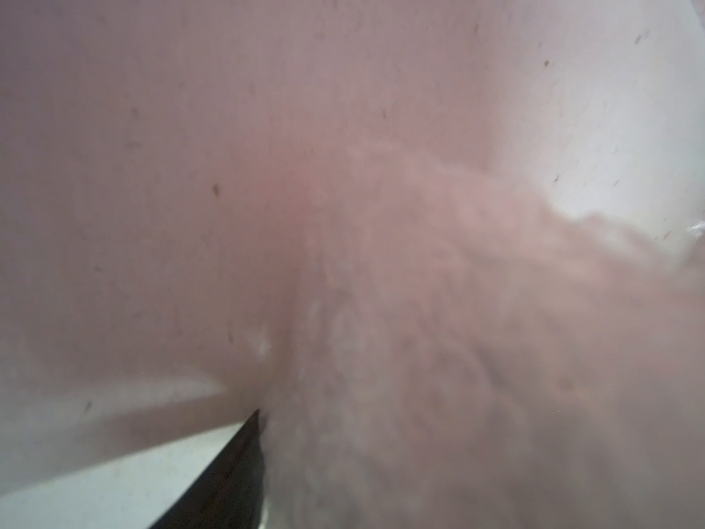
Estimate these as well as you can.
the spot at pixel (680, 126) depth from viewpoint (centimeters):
14.8
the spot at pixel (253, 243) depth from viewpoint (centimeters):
7.3
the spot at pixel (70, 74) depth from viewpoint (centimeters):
4.8
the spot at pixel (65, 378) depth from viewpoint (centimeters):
6.8
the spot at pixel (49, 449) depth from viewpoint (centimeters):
7.3
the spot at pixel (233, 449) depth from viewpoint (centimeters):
7.7
